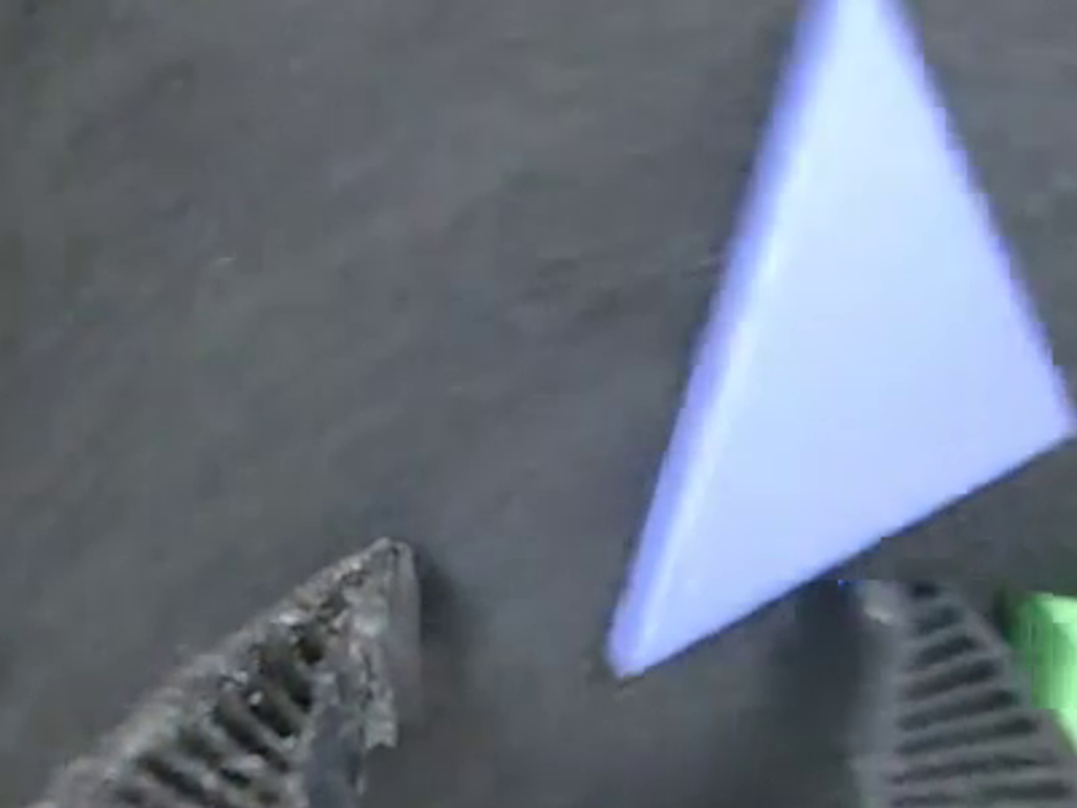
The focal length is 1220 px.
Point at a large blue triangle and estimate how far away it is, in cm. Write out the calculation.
Position in the image: (874, 377)
Endpoints: (718, 302), (1072, 412)
Size in the image = √((1072 − 718)² + (412 − 302)²) = 371 px
True size ≈ 3.8 cm
Depth = focal length × true size ÷ size in the image = 1220 × 3.8 ÷ 371 = 12.5 cm
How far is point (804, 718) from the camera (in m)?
0.126
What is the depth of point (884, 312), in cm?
11.7
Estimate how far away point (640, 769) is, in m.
0.124
